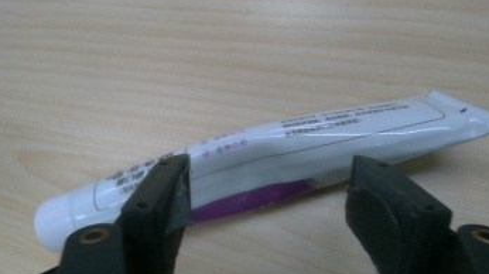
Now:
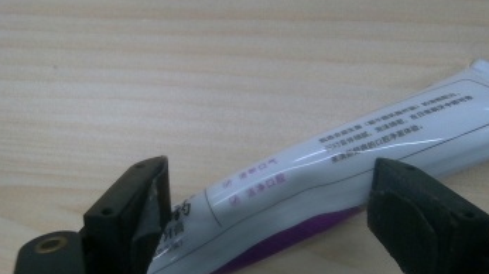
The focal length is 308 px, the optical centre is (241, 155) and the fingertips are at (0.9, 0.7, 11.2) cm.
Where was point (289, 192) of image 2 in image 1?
[249, 156]
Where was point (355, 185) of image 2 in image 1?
[304, 159]
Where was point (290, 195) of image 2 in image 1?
[250, 159]
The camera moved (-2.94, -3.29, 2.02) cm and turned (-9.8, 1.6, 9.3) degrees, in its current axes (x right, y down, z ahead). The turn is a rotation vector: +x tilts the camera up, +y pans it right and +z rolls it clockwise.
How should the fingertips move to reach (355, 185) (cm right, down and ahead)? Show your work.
Same point in image 1: (304, 159)
Lens distortion: small
Corrected for the turn = (304, 159) rotated by (9.8, -1.6, -9.3) degrees = (292, 97)
Shift in y = 97 - 185 = -88 px
Pixels from centre = 97 - 155 = -58 px
Depth = (focal length * move down - pixels from centre * move ahead) / shift = (308 * (-3.29) - (-58) * 2.02) / (-88) = (-1013.32 - (-117.16)) / (-88) = -896.16 / (-88) = 10.2 cm
Right of the camera = (x - centre x) * depth / focal length = (355 - 241) * 10.2 / 308 = 3.8 cm
Down from the camera = (y - centre y) * depth / focal length = (185 - 155) * 10.2 / 308 = 1.0 cm
Offset = (right, down, depth) - fingertips = (3.8, 1.0, 10.2) - (0.9, 0.7, 11.2) = (2.9, 0.3, -1.0) cm
Between the fingers? maybe
